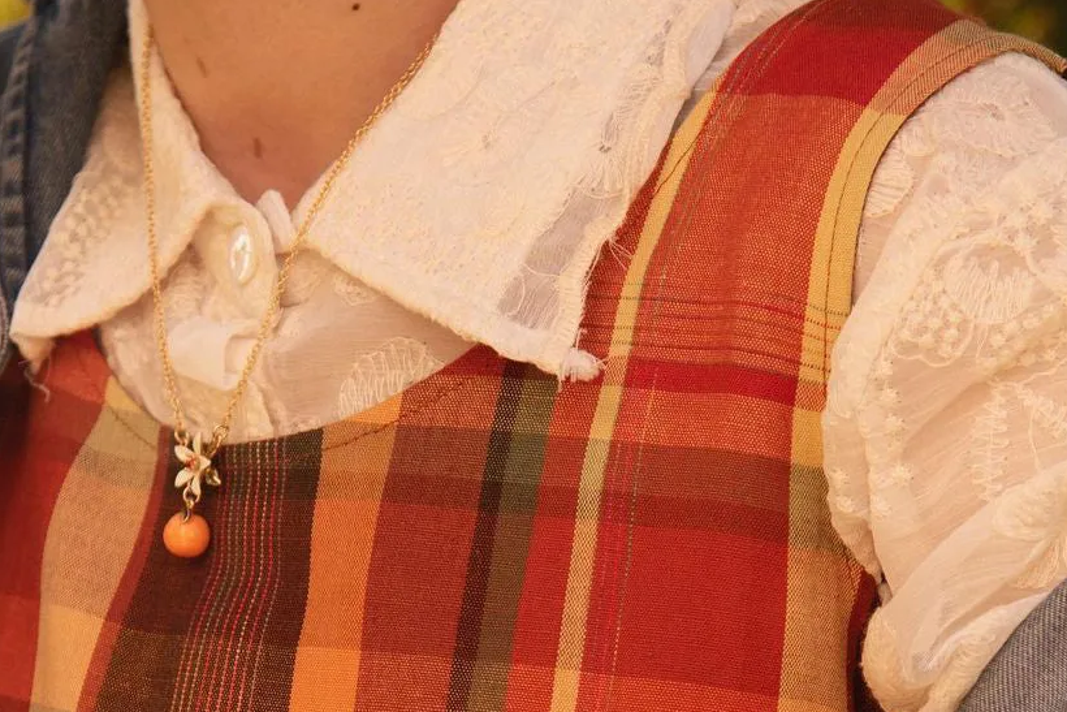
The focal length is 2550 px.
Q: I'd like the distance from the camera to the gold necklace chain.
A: 22.6 inches
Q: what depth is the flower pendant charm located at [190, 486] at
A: 22.3 inches
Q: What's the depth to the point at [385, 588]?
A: 21.4 inches
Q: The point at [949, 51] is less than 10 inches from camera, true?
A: no
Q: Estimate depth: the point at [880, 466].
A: 19.8 inches
